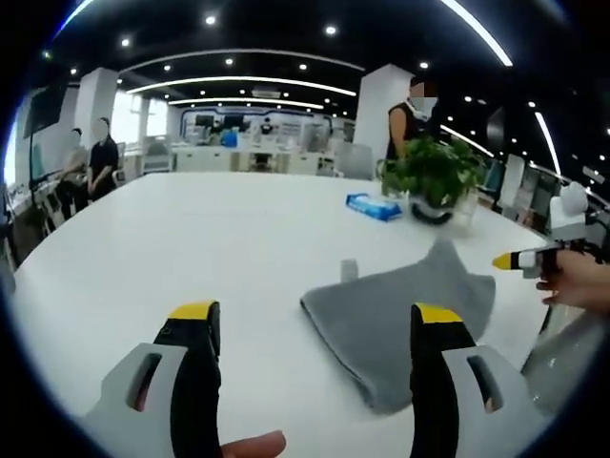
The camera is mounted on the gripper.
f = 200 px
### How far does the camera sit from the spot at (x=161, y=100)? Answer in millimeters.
About 4057 millimeters

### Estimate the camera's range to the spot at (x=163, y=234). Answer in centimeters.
About 34.1 centimeters

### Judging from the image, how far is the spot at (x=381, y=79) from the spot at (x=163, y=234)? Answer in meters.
About 4.231 meters

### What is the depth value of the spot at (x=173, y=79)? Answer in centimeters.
About 329.8 centimeters

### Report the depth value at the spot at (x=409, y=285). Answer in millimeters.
About 296 millimeters

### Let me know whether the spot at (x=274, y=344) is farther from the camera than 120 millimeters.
Yes

